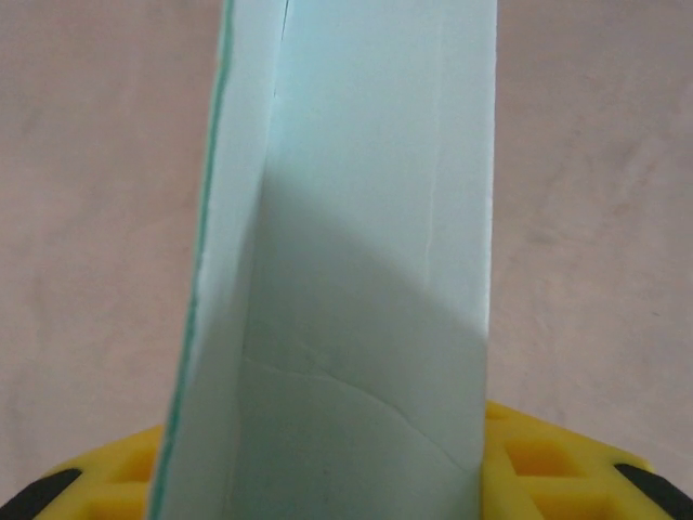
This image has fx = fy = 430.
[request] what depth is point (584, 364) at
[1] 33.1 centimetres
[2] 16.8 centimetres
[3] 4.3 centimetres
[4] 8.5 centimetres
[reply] 2
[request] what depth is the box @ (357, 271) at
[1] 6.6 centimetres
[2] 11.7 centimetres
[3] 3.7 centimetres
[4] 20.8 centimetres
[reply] 1
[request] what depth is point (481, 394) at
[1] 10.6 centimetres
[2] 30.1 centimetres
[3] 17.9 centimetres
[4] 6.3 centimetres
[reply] 4
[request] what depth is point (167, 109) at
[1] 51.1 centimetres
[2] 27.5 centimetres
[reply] 2
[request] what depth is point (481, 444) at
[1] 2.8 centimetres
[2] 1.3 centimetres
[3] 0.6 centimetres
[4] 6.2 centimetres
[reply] 4
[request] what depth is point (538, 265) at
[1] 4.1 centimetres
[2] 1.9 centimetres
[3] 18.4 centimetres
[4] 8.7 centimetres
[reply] 3
